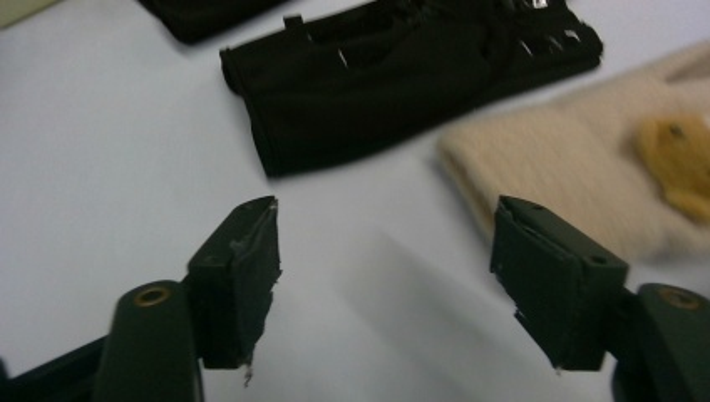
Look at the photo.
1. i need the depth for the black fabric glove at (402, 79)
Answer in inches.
6.7 inches
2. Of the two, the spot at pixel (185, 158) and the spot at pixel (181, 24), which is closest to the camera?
the spot at pixel (185, 158)
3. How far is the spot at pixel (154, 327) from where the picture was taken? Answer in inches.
2.2 inches
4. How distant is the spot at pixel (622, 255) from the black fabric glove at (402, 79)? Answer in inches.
4.4 inches
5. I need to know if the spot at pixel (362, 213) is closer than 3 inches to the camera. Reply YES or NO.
NO
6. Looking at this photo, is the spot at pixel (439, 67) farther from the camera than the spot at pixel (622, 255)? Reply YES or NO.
YES
